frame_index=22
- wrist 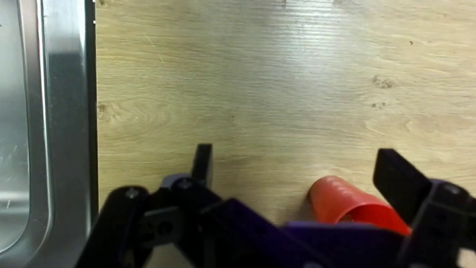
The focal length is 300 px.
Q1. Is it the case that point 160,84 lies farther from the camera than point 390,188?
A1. Yes.

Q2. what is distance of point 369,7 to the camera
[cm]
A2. 35cm.

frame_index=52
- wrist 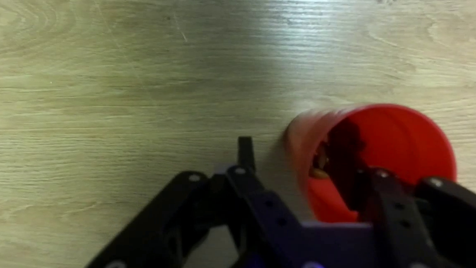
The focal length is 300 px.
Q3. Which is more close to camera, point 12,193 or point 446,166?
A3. Point 446,166.

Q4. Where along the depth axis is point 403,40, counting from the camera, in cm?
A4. 25cm.

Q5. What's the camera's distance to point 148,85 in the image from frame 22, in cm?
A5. 35cm.

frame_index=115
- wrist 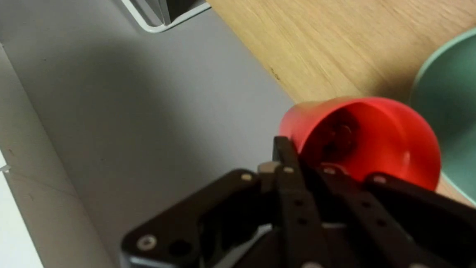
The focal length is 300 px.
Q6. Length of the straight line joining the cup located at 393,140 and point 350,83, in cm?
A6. 20cm.

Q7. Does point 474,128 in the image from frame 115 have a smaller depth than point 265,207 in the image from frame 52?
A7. No.

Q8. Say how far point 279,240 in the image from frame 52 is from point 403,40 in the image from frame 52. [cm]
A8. 23cm.

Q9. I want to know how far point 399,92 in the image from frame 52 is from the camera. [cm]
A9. 25cm.

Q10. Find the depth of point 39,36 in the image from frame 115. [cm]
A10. 108cm.

